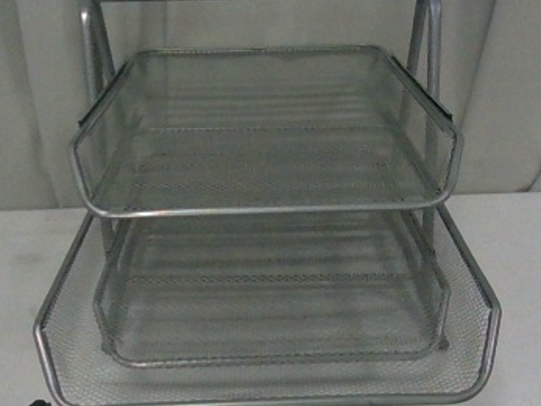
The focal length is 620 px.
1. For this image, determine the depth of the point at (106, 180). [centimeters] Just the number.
46.2
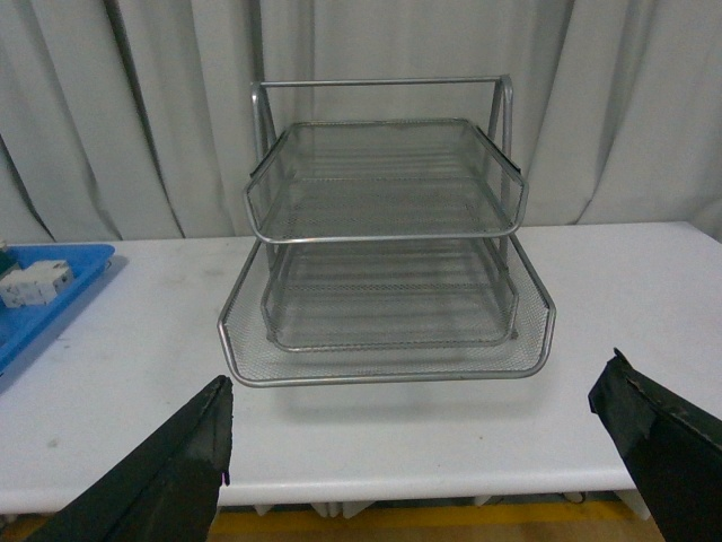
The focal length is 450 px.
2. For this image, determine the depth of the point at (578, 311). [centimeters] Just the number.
58.5
